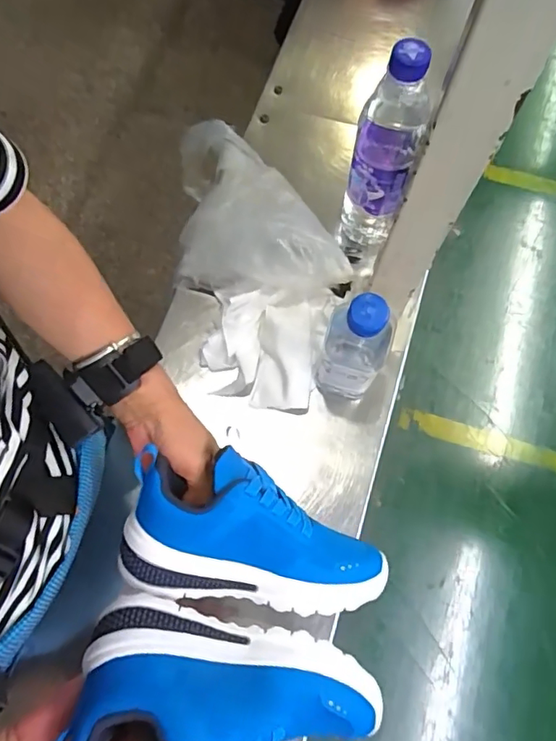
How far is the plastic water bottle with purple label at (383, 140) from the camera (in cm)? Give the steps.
Edges: (419, 38), (360, 274)
True size ≈ 23.8 cm
Size in pixels = √((419 - 360)² + (274 - 38)²) = 243 px
Focal length ≈ 510 px
Distance from the camera = focal length · true size / size in pixels = 510 · 23.8 / 243 = 50.0 cm
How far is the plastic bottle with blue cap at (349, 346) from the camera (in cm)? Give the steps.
Edges: (371, 292), (342, 398)
True size ≈ 10.2 cm
Size in pixels = √((371 - 342)² + (398 - 292)²) = 110 px
Distance from the camera = focal length · true size / size in pixels = 510 · 10.2 / 110 = 47.3 cm
